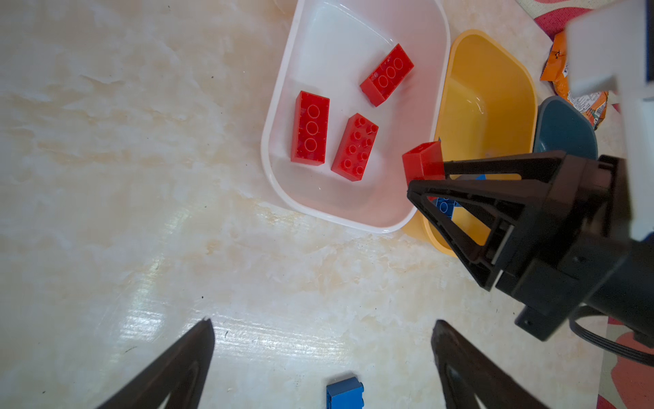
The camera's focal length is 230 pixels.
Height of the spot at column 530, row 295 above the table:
18 cm
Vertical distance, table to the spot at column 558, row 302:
18 cm
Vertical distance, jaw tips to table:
16 cm
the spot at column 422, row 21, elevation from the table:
5 cm
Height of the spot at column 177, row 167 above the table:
0 cm
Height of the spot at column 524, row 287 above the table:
17 cm
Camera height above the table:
24 cm
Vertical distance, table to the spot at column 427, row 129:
6 cm
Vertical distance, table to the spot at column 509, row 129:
4 cm
